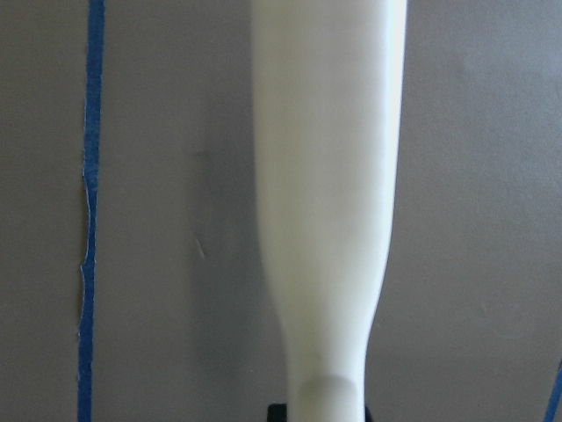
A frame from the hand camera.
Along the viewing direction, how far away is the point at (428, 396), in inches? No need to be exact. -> I'd estimate 14 inches.
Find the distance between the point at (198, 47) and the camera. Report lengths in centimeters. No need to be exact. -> Close to 27 centimeters.
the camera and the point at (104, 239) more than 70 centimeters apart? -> No
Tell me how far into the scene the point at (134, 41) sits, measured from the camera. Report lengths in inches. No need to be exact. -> Its depth is about 10 inches.
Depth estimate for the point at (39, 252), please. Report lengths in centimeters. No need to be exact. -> I'd estimate 28 centimeters.
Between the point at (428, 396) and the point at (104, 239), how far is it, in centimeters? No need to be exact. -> They're about 30 centimeters apart.
